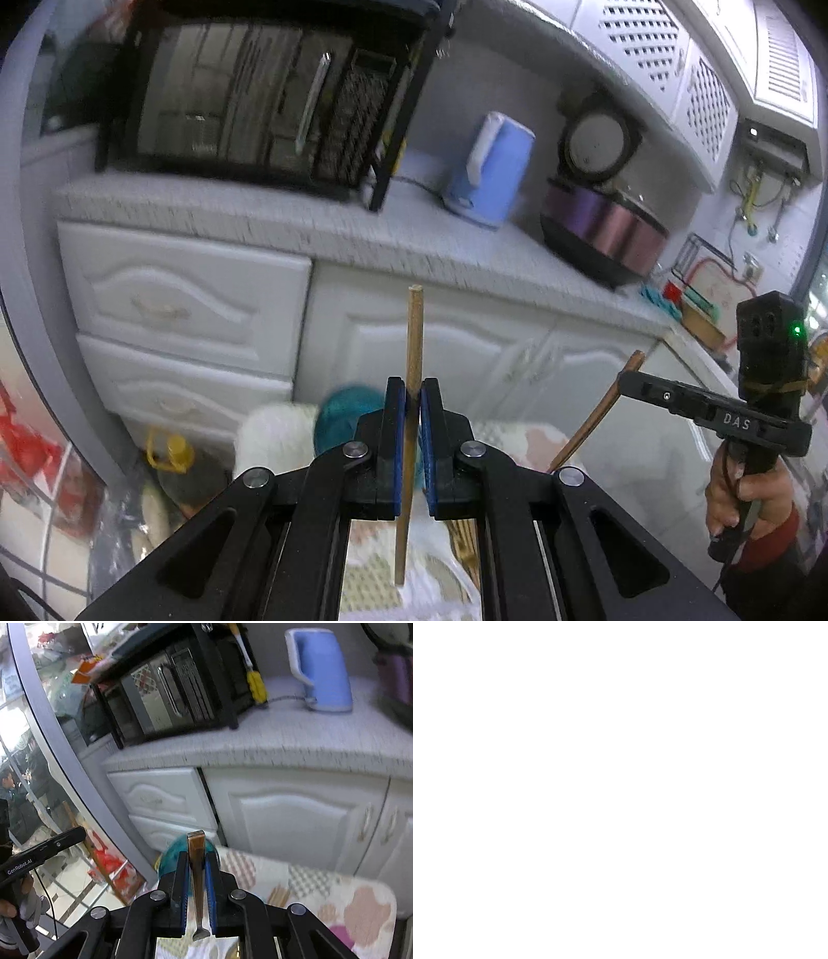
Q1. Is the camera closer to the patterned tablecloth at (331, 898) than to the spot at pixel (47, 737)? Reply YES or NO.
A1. YES

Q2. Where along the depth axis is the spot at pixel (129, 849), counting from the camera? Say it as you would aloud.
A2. eight hundred sixty-two millimetres

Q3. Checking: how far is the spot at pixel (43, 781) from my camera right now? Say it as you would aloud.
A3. nine hundred ten millimetres

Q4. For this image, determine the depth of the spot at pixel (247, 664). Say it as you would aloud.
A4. five hundred six millimetres

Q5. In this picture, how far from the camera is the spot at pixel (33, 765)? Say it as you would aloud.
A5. eight hundred forty-one millimetres

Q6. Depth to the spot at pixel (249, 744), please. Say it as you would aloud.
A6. three hundred sixty-nine millimetres

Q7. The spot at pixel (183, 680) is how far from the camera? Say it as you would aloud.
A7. four hundred thirty-five millimetres

